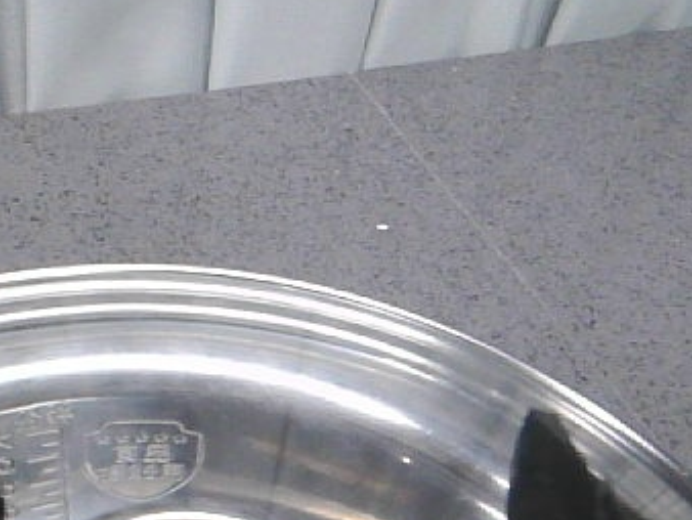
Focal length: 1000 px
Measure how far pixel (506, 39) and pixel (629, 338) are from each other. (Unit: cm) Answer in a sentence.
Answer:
It's about 24.3 cm.
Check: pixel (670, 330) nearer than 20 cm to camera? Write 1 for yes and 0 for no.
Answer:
0
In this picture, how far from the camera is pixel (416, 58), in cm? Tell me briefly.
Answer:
Around 58.8 cm.
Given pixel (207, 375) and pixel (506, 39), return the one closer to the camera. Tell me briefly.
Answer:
Going with pixel (207, 375).
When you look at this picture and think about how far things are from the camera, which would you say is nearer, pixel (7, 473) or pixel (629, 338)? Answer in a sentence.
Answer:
It's pixel (7, 473).
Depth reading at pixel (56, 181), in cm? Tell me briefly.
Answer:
Approximately 45.2 cm.
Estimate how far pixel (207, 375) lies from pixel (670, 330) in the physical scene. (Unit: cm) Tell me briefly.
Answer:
Roughly 29.4 cm in a straight line.
